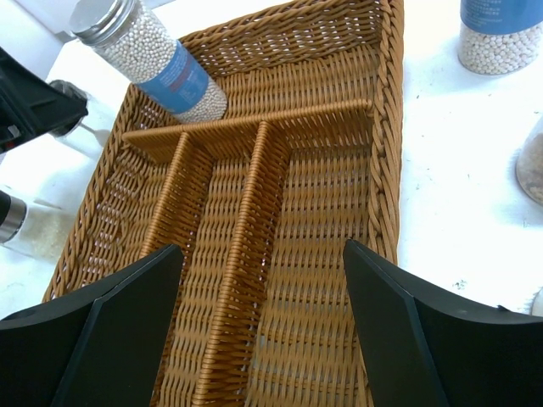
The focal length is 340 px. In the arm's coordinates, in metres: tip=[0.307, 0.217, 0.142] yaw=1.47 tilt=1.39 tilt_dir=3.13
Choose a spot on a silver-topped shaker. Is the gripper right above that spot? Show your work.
Silver-topped shaker: pixel (8, 217)
Where the gripper would land: (336, 300)
Gap right in the picture: about -0.303 m
Gap up in the picture: about 0.097 m
Picture right, in the arm's axes = (cos(yaw), sin(yaw)) = (cos(1.47), sin(1.47)) = (0.101, 0.995)
Picture up, in the arm's axes = (-sin(yaw), cos(yaw)) = (-0.995, 0.101)
Move = gap right * picture right + gap up * picture up = -0.303 * (0.101, 0.995) + 0.097 * (-0.995, 0.101) = (-0.127, -0.292) m
New position = tip + move = (0.307, 0.217) + (-0.127, -0.292) = (0.180, -0.075) m
Distance to move = sqrt((-0.127)^2 + (-0.292)^2) = 0.318 m
Lined up (within 0.02 m)? 0.318 >= 0.02, so no
